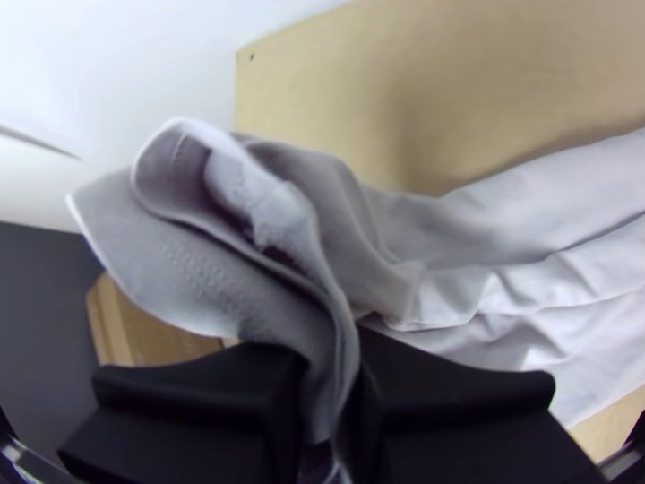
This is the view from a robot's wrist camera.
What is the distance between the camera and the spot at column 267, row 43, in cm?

Around 29.8 centimetres

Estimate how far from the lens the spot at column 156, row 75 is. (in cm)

Around 32.7 centimetres

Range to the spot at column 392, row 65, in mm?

Around 237 millimetres

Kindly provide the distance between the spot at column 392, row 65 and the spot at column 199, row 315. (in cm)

Around 25.4 centimetres

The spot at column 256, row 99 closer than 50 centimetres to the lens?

Yes

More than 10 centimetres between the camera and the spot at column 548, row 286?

Yes

